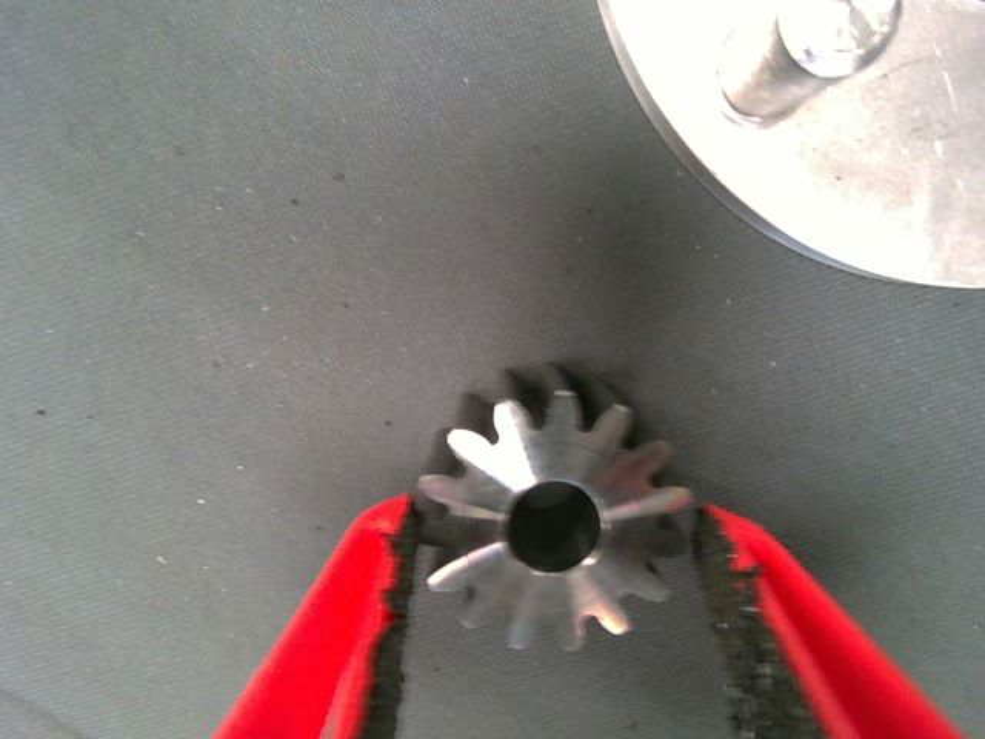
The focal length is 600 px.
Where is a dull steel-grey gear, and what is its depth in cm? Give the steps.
Position in the image: (556, 508)
Opposite edges: (546, 408), (570, 648)
Apparent size = sqrt((570 - 546)^2 + (648 - 408)^2) = 241 px
Real size ≈ 3.7 cm
Depth = focal length * real size / apparent size = 600 * 3.7 / 241 = 9.2 cm
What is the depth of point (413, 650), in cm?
12.0
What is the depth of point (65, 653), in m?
0.119
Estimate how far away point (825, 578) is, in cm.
11.8
